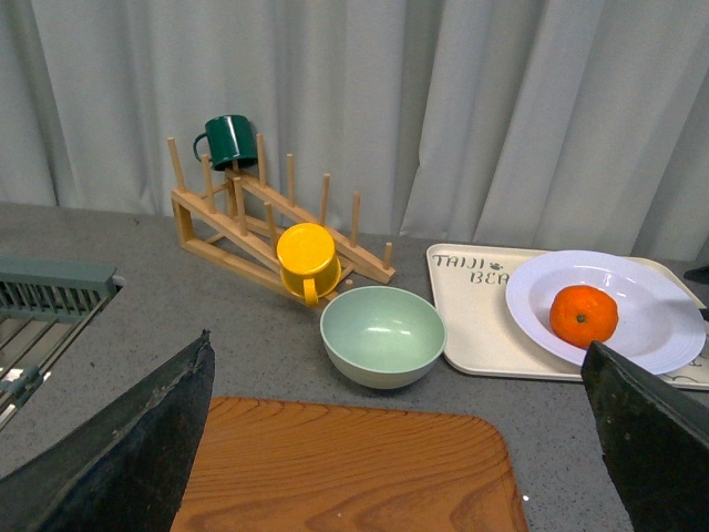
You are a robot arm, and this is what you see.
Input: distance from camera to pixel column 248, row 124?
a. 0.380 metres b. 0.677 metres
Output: b. 0.677 metres
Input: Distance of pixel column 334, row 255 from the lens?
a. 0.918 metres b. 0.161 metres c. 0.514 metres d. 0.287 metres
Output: c. 0.514 metres
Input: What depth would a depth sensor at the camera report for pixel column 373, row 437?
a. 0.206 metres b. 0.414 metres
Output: b. 0.414 metres
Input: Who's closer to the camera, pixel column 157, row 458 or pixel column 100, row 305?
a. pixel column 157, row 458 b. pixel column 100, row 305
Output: a. pixel column 157, row 458
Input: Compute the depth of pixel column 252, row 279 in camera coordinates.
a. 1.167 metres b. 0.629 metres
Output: b. 0.629 metres
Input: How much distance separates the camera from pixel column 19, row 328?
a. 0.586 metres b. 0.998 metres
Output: a. 0.586 metres
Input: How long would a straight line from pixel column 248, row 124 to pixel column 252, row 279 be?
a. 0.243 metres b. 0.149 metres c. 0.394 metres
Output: a. 0.243 metres
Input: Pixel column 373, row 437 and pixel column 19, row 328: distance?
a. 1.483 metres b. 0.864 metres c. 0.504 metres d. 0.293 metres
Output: c. 0.504 metres
